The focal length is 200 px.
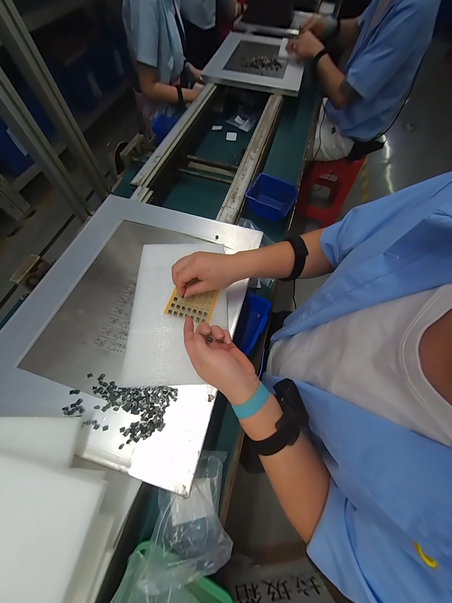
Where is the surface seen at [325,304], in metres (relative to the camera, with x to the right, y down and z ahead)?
(0.153, 0.004, 0.314)

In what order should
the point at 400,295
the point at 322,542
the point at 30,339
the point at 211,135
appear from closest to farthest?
1. the point at 400,295
2. the point at 322,542
3. the point at 30,339
4. the point at 211,135

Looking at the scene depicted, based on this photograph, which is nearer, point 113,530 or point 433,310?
point 433,310

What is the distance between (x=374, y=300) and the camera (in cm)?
23.1

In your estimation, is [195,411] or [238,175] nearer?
[195,411]

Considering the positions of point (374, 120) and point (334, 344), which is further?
point (374, 120)

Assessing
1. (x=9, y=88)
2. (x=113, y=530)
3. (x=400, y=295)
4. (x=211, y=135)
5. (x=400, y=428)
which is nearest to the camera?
(x=400, y=428)

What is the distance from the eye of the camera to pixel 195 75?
96.1cm

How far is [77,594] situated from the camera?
0.783ft

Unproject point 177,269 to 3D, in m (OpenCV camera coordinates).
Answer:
(-0.086, -0.057, 0.360)

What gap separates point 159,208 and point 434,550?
0.632m

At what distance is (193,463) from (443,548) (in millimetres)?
274

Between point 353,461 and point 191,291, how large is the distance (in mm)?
308

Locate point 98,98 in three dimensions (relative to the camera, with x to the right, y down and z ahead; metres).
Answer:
(-1.034, -1.646, 1.648)

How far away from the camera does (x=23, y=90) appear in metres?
0.490

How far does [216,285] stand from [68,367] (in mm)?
299

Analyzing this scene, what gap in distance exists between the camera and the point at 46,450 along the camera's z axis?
278 millimetres

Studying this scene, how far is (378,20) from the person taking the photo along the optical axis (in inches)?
41.83

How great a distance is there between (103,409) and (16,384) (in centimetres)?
15.8

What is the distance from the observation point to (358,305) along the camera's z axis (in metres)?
0.252

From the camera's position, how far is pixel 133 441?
316 mm

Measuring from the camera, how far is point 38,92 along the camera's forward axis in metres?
0.487

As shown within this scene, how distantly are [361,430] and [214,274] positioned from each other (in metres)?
0.274
